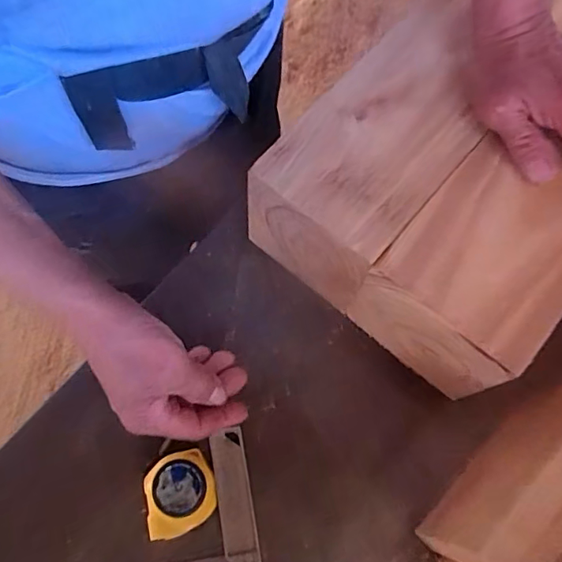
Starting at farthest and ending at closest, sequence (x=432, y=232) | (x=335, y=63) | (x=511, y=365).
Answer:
(x=335, y=63) → (x=432, y=232) → (x=511, y=365)

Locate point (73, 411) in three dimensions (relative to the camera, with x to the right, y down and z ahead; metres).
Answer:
(-0.185, 0.117, 0.436)

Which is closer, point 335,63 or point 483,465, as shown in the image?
point 483,465

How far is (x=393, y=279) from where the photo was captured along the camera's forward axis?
35.7cm

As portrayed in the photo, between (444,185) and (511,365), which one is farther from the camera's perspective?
(444,185)

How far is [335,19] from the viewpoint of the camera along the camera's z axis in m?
1.618

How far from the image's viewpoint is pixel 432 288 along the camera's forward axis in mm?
353

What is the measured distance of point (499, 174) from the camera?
39.0 centimetres

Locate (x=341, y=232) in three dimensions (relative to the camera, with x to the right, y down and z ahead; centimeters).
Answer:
(4.2, -3.5, 36.9)

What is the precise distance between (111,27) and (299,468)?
344mm

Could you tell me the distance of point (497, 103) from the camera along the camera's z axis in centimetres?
37.3

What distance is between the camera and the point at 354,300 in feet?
1.398

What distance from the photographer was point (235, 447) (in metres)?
0.416

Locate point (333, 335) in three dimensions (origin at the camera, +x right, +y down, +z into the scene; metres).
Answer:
(0.046, 0.050, 0.462)

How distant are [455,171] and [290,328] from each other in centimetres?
19.1

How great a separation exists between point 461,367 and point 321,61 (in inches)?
55.65

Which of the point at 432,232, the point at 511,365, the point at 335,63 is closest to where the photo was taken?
the point at 511,365

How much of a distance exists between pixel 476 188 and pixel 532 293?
8.7 cm

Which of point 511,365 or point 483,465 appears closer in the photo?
point 511,365

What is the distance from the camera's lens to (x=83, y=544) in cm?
39.3

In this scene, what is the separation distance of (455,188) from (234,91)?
18.0 centimetres

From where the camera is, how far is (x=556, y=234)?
0.374 metres

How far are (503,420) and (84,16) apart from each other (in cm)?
41.2
